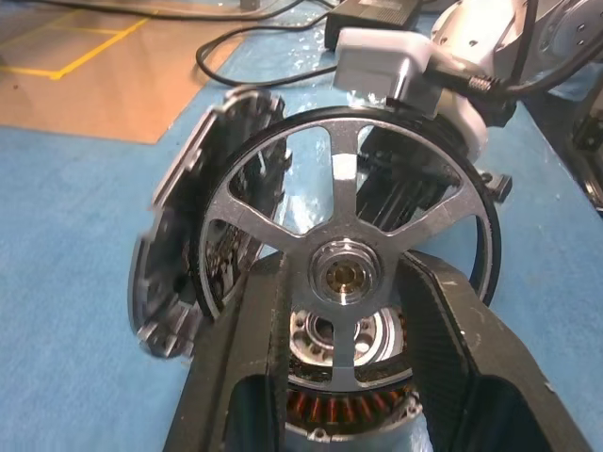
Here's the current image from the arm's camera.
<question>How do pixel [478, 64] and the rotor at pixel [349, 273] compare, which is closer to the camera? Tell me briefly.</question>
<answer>The rotor at pixel [349, 273], it seems.</answer>
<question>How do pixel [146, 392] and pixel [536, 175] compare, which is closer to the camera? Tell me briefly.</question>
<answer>Pixel [146, 392], it seems.</answer>
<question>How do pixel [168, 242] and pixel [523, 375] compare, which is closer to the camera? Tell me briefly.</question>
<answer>Pixel [523, 375], it seems.</answer>
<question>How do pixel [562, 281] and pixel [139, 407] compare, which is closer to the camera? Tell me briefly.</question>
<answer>Pixel [139, 407], it seems.</answer>
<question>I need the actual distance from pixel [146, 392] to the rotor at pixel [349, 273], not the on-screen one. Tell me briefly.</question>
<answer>About 0.120m apart.</answer>
